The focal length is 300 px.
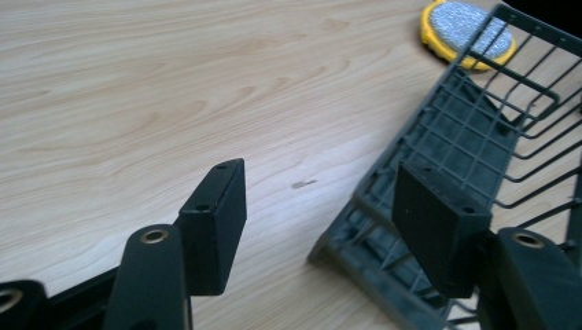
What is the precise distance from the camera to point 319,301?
0.20 metres

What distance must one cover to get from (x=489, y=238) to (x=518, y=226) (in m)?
0.23

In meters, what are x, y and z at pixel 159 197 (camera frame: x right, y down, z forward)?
(-0.097, 0.024, 0.220)

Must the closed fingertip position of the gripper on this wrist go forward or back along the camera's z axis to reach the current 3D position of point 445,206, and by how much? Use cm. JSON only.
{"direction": "back", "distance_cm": 3.9}

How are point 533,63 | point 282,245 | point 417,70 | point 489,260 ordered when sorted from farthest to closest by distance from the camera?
point 533,63 > point 417,70 > point 282,245 > point 489,260

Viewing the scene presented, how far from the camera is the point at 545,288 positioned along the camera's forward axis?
0.170 feet

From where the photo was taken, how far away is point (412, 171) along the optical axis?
0.301 ft

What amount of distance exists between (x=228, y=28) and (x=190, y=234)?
32.1 cm

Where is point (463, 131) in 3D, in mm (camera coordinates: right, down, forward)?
(166, -33, 285)

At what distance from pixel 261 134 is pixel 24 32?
0.26 meters

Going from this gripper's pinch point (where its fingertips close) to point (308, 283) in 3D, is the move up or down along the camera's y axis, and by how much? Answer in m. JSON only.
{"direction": "down", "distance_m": 0.073}

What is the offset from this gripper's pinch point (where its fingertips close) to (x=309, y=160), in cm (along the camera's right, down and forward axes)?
(0.6, -1.2, 14.3)

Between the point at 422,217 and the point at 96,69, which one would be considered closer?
the point at 422,217

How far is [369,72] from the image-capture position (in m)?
0.33

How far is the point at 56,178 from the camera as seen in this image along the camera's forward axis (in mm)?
216

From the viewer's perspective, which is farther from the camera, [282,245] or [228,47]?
[228,47]

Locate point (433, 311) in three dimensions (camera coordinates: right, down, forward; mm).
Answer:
(80, 82, 167)

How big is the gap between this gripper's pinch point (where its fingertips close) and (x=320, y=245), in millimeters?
88

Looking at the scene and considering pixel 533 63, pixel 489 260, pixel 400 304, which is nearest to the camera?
pixel 489 260

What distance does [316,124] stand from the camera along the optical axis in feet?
0.92

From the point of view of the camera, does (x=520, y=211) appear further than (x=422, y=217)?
Yes

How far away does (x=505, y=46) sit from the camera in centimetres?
34.7

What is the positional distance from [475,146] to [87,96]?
1.165 ft

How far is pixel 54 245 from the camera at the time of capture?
192 mm

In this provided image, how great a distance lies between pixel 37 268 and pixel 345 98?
0.28m

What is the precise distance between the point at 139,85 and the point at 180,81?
0.04 meters

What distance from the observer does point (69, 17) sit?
0.31 m
